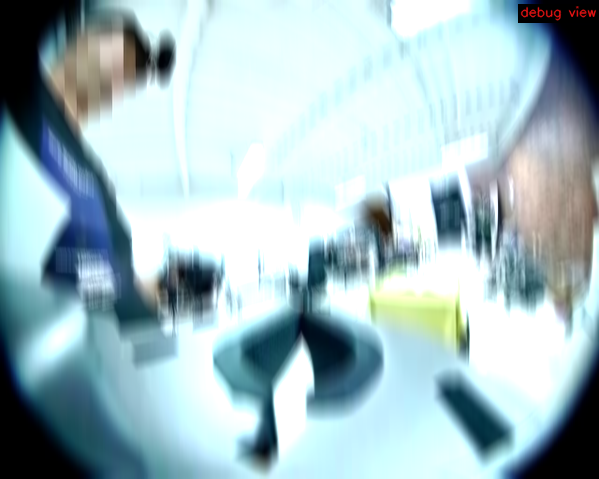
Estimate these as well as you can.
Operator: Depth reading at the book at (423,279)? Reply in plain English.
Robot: The book at (423,279) appears at a camera distance of 81 cm.
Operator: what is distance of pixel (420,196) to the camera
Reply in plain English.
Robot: The depth of pixel (420,196) is 647 cm.
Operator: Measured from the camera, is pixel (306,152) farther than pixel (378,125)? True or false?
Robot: true
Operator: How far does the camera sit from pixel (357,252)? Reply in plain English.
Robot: From the look of it, pixel (357,252) is 358 cm from the camera.
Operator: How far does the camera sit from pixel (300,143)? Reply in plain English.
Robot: The camera depth at pixel (300,143) is 206 cm.
